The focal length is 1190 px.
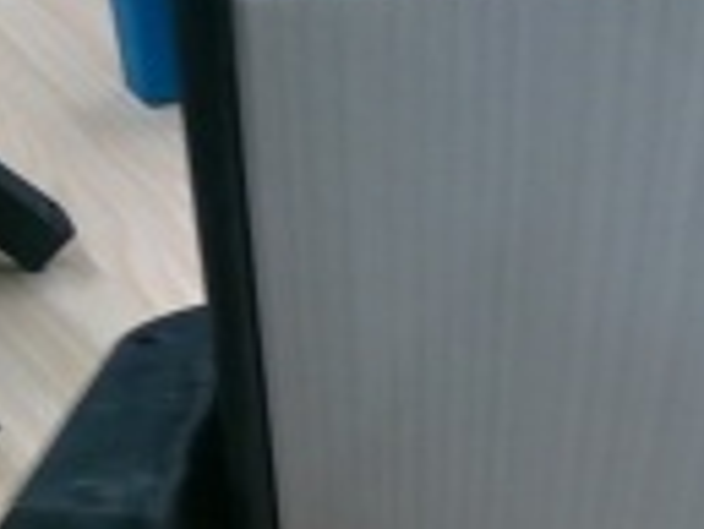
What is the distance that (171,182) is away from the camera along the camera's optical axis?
1.453 ft

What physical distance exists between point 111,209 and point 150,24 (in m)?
0.09

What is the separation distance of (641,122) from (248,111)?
0.063 ft

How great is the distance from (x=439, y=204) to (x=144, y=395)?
1.25 inches

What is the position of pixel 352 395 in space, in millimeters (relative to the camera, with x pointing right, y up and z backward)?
(0, -7, -67)

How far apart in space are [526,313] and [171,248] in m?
0.35

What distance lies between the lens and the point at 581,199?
60 millimetres

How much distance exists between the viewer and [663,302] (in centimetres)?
6.3

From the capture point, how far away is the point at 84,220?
42.3 centimetres

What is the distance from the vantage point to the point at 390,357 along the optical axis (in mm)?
66

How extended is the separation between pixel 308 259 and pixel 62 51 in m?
0.50

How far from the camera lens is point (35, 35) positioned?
0.55m

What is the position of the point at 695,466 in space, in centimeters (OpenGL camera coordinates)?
(2.1, -1.2, -6.9)

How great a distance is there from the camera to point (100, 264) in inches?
15.82

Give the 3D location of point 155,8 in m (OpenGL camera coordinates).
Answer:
(-0.076, 0.100, -0.474)

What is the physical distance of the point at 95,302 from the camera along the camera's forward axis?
1.256 feet

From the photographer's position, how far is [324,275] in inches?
2.48
